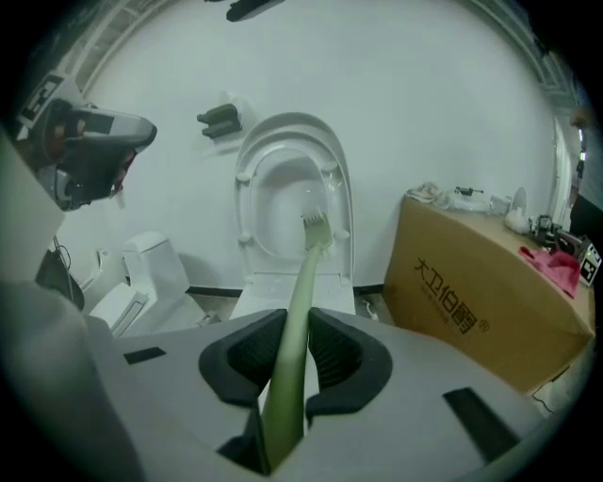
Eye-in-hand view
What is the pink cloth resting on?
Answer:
The cardboard box
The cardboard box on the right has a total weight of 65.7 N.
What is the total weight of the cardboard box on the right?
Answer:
65.7 N
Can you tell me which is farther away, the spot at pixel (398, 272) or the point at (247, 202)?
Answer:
the spot at pixel (398, 272)
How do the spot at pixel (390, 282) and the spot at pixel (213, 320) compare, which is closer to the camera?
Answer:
the spot at pixel (213, 320)
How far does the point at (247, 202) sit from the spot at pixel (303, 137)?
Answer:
roughly 259 mm
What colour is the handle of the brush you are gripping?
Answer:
Pale green
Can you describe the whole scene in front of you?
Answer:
You are holding a brush with a long handle in your black gripper fingers, pointing it toward a toilet with its lid up against a plain wall. To the right is a cardboard box with printed Chinese characters and assorted items on top, and to the left are another robotic-looking device and a second white fixture.
